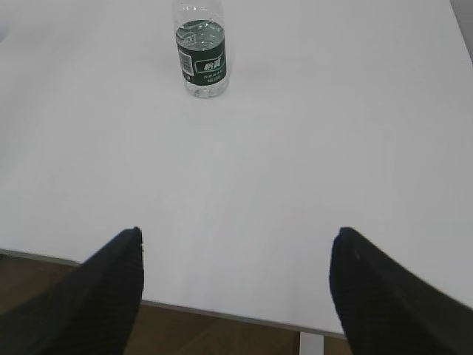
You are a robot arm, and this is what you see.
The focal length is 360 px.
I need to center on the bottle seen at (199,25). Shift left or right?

left

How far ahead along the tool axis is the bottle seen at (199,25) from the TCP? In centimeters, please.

around 33.4 centimeters

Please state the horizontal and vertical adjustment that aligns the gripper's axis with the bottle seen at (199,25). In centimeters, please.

3.2 centimeters left, 4.6 centimeters up

